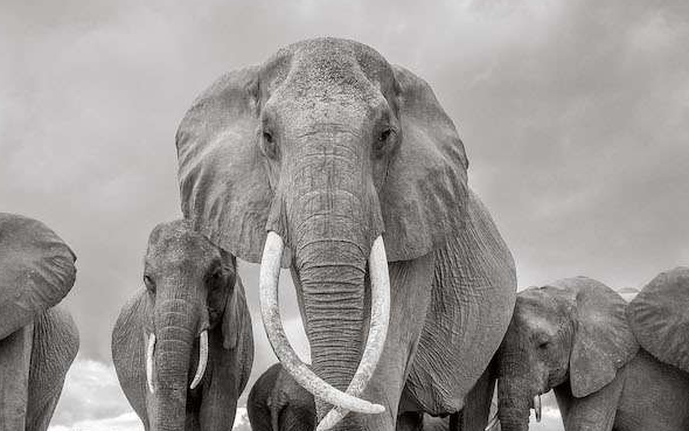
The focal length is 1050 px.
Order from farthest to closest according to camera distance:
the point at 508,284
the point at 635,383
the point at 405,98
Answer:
1. the point at 635,383
2. the point at 508,284
3. the point at 405,98

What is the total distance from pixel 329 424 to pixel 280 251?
4.31 ft

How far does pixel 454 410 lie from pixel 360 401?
3.84 meters

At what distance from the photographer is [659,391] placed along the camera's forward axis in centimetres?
1226

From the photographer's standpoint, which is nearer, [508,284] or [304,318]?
[304,318]

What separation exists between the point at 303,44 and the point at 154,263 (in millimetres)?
2960

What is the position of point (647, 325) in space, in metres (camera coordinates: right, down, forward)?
(3.43, 1.24, 11.70)

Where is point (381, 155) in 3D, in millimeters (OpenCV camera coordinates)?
(274, -439, 7758)

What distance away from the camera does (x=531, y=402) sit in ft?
35.6

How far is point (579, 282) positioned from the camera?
12.4 meters

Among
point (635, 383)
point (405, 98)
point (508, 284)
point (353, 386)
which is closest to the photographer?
point (353, 386)

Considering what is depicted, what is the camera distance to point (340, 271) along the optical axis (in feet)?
22.6

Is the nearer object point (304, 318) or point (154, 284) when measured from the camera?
point (304, 318)

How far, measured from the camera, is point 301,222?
700 cm

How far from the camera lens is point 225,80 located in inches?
356

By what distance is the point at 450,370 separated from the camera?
9.59 meters

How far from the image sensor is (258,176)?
26.6ft

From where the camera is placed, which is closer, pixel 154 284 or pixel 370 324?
pixel 370 324

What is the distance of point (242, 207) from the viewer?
26.6ft

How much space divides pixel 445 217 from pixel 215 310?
306 cm

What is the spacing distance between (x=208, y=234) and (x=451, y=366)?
2.69 meters

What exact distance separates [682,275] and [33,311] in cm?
715

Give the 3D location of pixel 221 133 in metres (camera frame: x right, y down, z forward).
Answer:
(-1.01, -0.67, 8.69)
